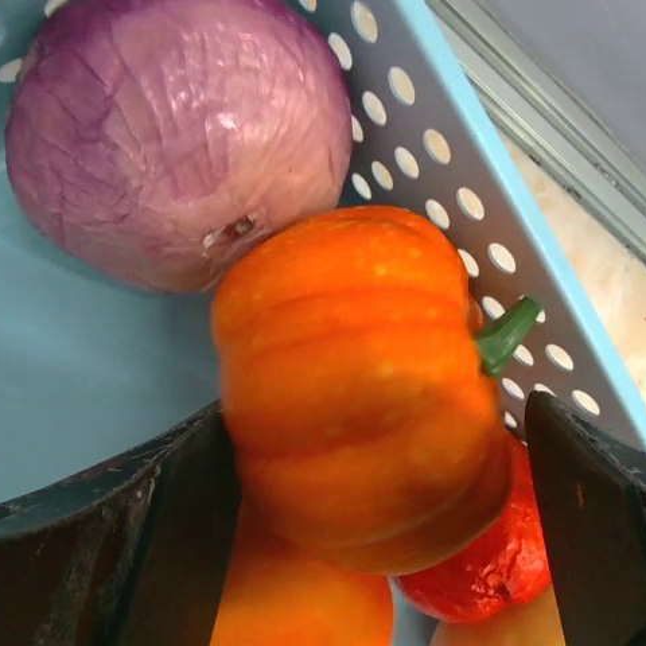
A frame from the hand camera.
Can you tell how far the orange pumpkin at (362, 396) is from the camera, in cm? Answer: ~11.0 centimetres.
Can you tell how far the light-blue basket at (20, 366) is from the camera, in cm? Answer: ~16.0 centimetres.
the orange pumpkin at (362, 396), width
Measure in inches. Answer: ~2.3 inches.
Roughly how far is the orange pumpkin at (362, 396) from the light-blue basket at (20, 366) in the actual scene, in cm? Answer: ~11.0 centimetres.
